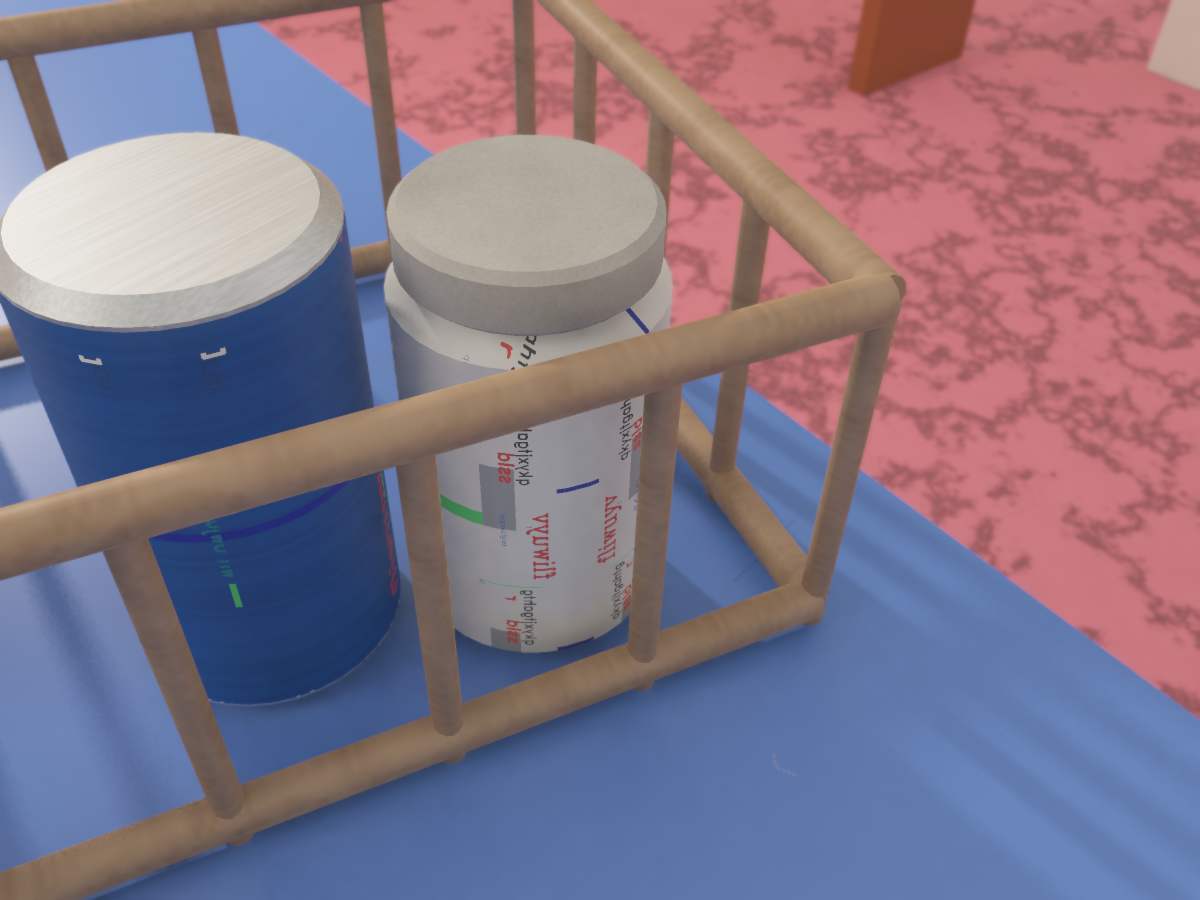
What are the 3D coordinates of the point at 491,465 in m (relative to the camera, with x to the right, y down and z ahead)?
(-0.023, 0.003, 0.239)

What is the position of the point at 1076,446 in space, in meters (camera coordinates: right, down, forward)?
(0.640, -0.005, 1.514)

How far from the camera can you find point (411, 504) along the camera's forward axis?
0.677ft

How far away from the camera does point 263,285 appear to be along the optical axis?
20.1 cm

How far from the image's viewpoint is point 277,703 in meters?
0.273

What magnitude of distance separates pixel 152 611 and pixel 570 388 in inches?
3.23

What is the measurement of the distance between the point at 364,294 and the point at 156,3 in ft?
0.385

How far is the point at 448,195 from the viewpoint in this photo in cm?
22.9

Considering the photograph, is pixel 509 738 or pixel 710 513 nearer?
pixel 509 738

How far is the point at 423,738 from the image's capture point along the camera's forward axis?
0.844 feet

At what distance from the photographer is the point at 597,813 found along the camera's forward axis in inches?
10.16

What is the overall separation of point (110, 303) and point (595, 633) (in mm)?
143

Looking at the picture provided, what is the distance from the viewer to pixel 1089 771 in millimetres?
269

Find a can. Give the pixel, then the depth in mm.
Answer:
(205,353), 201 mm

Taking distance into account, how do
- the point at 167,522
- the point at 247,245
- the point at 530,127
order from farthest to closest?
the point at 530,127
the point at 247,245
the point at 167,522

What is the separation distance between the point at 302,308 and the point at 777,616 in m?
0.144

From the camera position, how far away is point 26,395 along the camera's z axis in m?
0.359

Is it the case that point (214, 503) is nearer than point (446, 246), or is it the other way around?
point (214, 503)
